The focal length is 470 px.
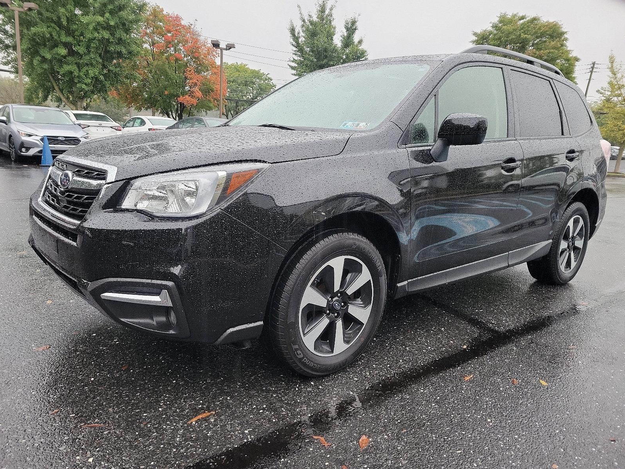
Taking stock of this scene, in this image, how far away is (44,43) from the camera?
24.5 meters

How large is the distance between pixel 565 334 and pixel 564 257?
3.83 ft

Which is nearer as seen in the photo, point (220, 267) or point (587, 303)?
point (220, 267)

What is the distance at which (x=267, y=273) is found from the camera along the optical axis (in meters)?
2.17

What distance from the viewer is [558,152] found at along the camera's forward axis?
3717 millimetres

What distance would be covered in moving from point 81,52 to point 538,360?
2698 cm

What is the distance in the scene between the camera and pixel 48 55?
78.4ft

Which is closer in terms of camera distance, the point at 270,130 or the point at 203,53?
the point at 270,130

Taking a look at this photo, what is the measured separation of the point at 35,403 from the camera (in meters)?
2.21

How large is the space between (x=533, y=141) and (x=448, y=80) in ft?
3.30

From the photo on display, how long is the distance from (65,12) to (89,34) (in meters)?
1.49

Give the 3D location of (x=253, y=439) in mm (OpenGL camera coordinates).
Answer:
(-257, -891, -2029)

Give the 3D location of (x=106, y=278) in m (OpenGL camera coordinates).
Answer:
(-0.91, -0.19, -2.06)

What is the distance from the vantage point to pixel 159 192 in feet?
6.71

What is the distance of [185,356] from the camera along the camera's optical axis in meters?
2.69

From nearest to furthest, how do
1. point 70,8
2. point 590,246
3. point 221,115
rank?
1. point 590,246
2. point 70,8
3. point 221,115

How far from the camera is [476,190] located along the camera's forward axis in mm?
3011

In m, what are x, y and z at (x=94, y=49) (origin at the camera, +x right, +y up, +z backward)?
(-11.37, 9.65, -24.33)

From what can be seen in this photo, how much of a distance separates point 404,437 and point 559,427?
2.52ft

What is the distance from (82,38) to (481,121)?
87.6ft

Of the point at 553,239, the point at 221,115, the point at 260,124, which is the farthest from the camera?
the point at 221,115

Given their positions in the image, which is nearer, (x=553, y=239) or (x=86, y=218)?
(x=86, y=218)

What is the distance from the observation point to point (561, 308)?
12.5 ft
